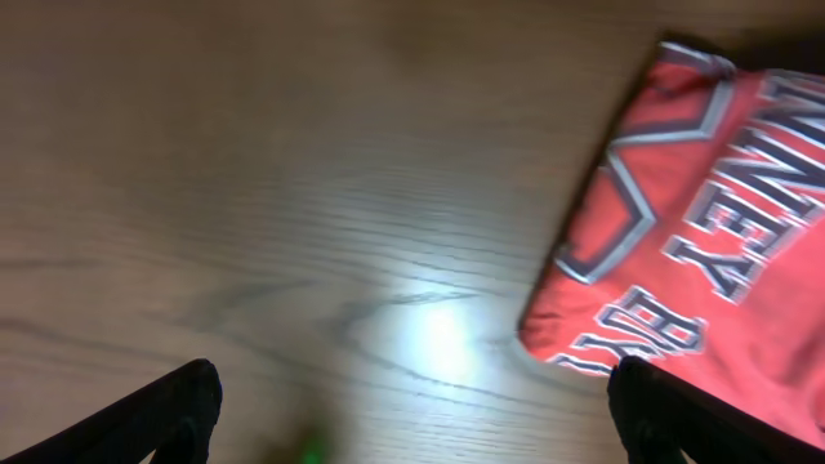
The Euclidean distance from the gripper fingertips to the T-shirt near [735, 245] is 18.4 cm.
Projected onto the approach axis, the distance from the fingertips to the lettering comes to 10.4 cm.
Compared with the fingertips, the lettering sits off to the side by 15.1 cm right.
